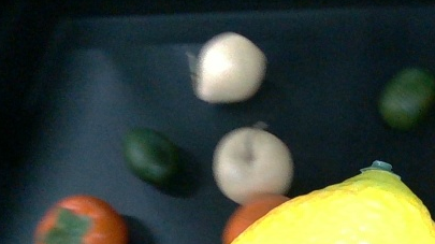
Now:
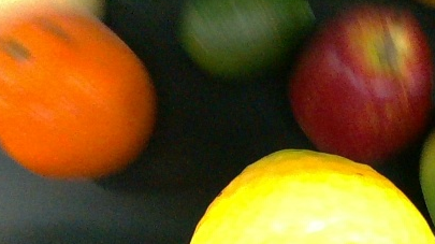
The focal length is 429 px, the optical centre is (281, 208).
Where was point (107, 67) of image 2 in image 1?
hidden
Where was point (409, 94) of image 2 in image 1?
out of view
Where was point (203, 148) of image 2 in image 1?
out of view
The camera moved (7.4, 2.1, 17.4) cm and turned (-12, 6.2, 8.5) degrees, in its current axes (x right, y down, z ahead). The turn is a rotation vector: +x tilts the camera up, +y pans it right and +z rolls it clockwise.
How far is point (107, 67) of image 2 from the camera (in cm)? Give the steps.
In image 1: hidden, so can't triangulate
Depth by eye ≈ 23.5 cm
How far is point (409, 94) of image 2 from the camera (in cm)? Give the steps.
In image 1: out of view, so can't triangulate
Depth by eye ≈ 22.5 cm
